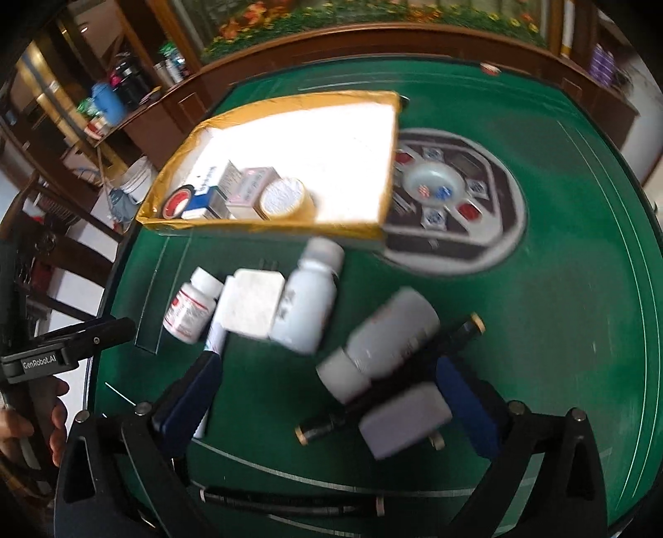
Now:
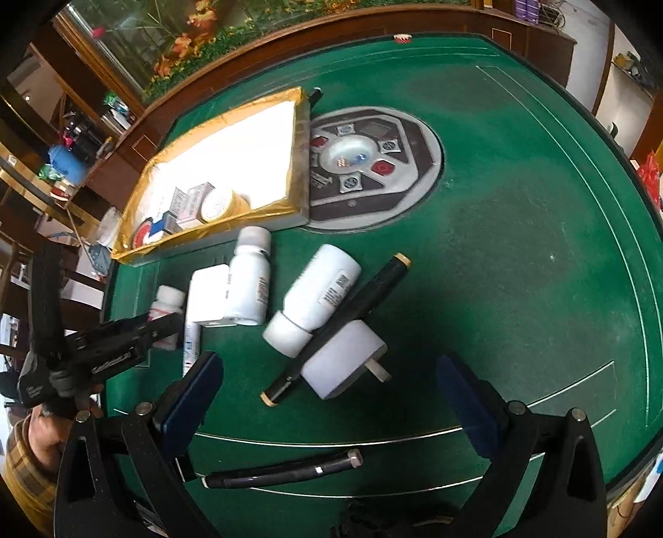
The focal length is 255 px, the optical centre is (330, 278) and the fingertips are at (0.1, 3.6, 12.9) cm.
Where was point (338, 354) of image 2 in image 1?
[401, 414]
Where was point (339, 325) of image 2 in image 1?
[408, 383]
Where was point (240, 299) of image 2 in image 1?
[300, 324]
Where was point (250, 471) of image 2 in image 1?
[259, 497]
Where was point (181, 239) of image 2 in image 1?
[228, 226]
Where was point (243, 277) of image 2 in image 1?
[307, 300]
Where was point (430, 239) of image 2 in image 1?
[502, 306]
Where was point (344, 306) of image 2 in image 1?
[412, 361]
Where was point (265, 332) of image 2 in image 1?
[320, 368]
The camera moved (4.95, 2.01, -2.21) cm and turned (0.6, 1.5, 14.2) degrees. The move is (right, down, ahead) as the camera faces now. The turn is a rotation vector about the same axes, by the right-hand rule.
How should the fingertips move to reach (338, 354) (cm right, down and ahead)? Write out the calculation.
Match in image 1: (401, 414)
Lens distortion: too large to triangulate
Depth ≈ 13.9 cm
Right of the camera ≈ 0.4 cm
Down from the camera ≈ 4.3 cm
Offset = (right, down, depth) - fingertips = (0.4, 4.3, 13.9) - (0.1, 3.6, 12.9) = (0.3, 0.7, 1.0) cm
Between the fingers? maybe
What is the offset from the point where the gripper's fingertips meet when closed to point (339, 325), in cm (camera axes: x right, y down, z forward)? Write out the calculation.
Match in image 1: (408, 383)
Lens distortion: too large to triangulate
Depth ≈ 16.9 cm
Right of the camera = (x - centre x) · depth / focal length = (339 - 330) · 16.9 / 255 = 0.6 cm
Down from the camera = (y - centre y) · depth / focal length = (325 - 278) · 16.9 / 255 = 3.1 cm
Offset = (right, down, depth) - fingertips = (0.6, 3.1, 16.9) - (0.1, 3.6, 12.9) = (0.5, -0.5, 4.0) cm
Between the fingers? no
